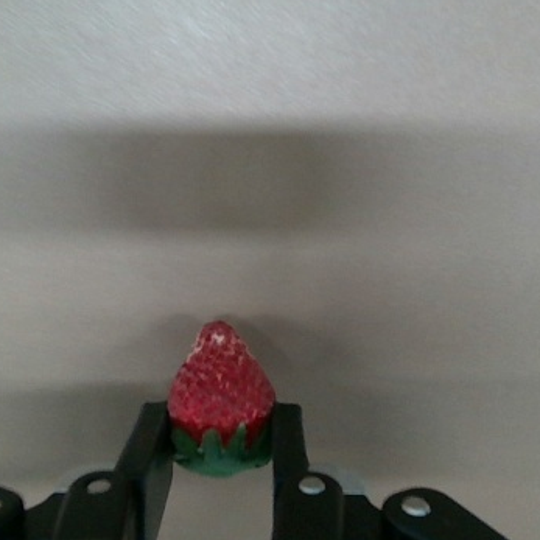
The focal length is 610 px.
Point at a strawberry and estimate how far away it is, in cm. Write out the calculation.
Location: (223, 396)
Endpoints: (221, 321), (221, 475)
Size in the image = 475 - 321 = 154 px
Physical size ≈ 3.7 cm
Distance from the camera = focal length · physical size / size in the image = 610 · 3.7 / 154 = 14.7 cm
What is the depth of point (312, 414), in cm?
17.1
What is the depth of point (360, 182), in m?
0.158
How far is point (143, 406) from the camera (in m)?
0.159
